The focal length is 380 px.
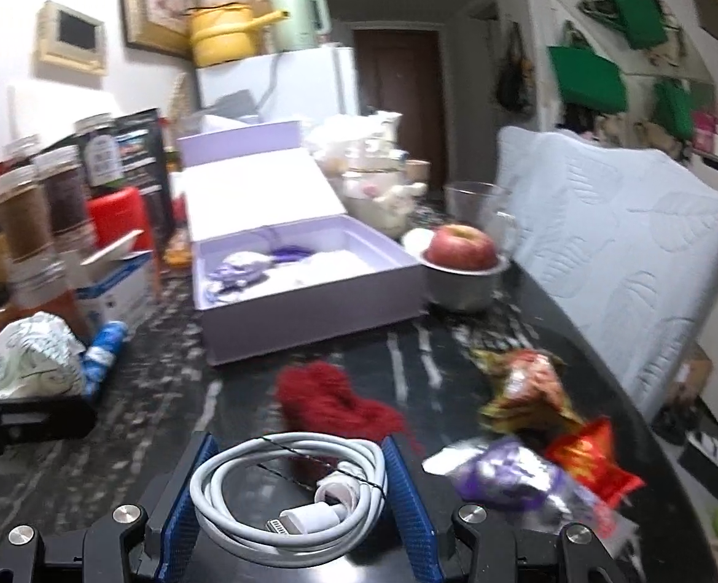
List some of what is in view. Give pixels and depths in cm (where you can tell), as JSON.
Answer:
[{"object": "metal bowl", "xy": [461, 293], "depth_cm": 37.0}, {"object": "coiled white charging cable", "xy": [290, 488]}]

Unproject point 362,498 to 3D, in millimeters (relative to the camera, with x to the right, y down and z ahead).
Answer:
(2, 51, 84)

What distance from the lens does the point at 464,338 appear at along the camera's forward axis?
0.354 metres

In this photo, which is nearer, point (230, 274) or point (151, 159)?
point (230, 274)

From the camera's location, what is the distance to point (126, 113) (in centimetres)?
75.6

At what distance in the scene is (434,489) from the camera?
0.280 ft

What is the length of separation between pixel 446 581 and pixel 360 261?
0.472 m

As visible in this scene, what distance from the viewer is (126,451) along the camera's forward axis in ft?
0.734

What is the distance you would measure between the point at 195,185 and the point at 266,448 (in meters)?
0.566

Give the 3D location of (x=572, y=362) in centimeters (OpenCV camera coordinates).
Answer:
(20.5, 5.9, 31.4)

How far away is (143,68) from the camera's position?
32.25 inches

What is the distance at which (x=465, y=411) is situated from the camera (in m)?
0.265

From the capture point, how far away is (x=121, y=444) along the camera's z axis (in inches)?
9.05

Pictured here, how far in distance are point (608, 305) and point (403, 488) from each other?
47.8 centimetres

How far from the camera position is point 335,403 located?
0.194 metres

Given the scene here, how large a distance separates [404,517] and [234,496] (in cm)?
15.8

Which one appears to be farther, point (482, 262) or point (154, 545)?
point (482, 262)

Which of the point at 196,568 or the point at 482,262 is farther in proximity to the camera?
the point at 482,262
